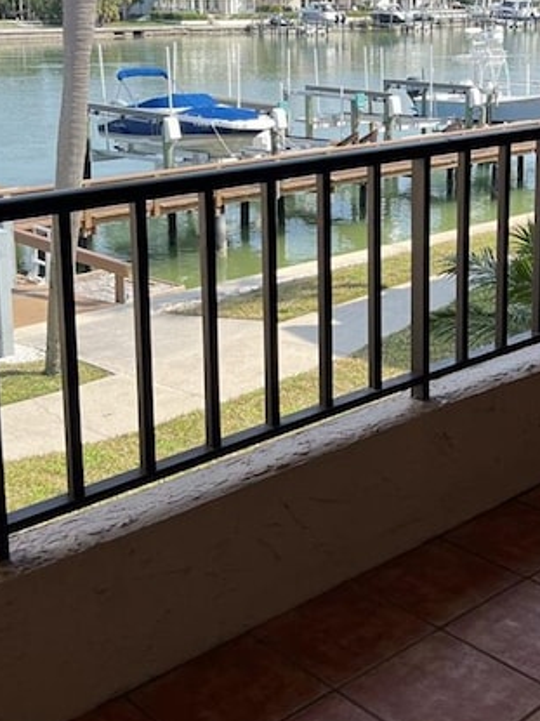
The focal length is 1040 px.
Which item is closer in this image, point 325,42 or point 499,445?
point 499,445

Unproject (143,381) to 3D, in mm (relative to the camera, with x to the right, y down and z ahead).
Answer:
(-254, 38, 2143)

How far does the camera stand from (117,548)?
2119mm

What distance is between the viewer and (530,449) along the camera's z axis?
9.67 ft

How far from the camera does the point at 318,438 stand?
249 centimetres

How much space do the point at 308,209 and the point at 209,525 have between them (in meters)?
16.4

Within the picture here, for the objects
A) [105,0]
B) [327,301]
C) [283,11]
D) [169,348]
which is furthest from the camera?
[283,11]

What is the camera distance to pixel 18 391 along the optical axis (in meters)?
9.58

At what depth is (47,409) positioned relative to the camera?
8.21m

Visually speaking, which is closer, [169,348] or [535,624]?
[535,624]

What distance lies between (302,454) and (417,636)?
0.46 m

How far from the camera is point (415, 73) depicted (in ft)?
92.2

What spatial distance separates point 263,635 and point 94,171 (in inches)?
882

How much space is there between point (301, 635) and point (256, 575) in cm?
16

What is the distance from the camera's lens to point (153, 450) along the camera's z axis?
221 centimetres

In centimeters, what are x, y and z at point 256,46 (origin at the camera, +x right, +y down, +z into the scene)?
(-37, -796, 2567)

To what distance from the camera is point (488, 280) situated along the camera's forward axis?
665cm

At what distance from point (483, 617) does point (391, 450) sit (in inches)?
17.0

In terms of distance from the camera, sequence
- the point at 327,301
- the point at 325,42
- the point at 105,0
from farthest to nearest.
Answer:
the point at 325,42 > the point at 105,0 > the point at 327,301

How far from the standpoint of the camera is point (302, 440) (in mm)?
2477

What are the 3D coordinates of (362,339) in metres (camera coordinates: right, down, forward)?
(0.82, -0.19, 9.27)

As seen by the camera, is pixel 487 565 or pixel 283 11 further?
pixel 283 11

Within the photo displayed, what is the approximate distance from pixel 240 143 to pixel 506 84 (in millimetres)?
9070
